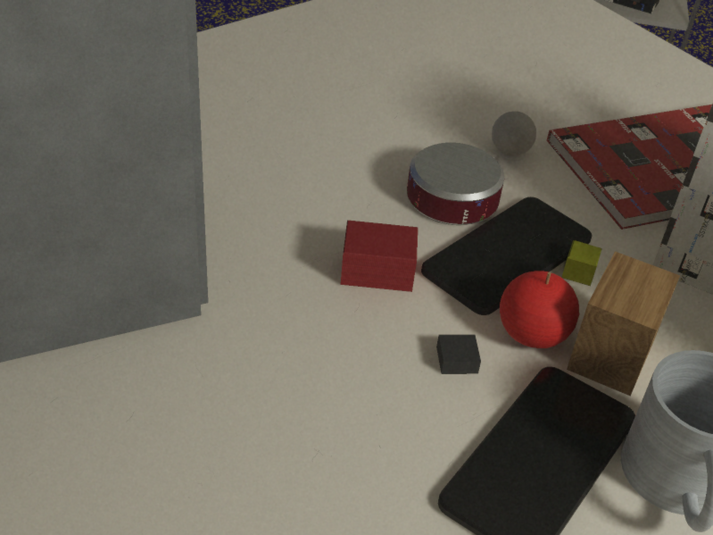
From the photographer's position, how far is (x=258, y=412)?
0.70 meters

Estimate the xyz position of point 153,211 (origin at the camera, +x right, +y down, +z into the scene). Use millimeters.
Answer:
(-140, -39, 674)

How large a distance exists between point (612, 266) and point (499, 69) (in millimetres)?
405

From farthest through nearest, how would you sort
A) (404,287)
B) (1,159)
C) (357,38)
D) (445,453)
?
1. (357,38)
2. (404,287)
3. (445,453)
4. (1,159)

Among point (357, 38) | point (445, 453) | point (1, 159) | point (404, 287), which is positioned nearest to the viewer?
point (1, 159)

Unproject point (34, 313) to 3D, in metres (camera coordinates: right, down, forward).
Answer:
(-0.228, 0.032, 0.692)

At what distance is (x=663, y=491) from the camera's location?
0.65m

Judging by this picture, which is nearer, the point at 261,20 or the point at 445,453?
the point at 445,453

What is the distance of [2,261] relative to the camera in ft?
2.14

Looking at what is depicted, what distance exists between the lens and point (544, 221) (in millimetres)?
867

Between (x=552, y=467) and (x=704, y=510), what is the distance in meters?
0.11

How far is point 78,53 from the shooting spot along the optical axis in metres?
0.58

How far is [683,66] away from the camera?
1106 millimetres

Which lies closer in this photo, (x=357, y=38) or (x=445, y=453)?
(x=445, y=453)

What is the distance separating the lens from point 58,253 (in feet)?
2.18

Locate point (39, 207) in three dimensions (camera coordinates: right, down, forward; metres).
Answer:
(-0.206, -0.039, 0.636)

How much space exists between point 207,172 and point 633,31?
0.57 m

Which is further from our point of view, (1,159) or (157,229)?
(157,229)

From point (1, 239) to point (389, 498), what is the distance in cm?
30.7

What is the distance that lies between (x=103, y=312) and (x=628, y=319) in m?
0.38

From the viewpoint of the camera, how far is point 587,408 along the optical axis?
710mm

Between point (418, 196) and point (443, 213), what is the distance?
28 millimetres

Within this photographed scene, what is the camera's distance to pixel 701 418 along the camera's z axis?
69.2 centimetres
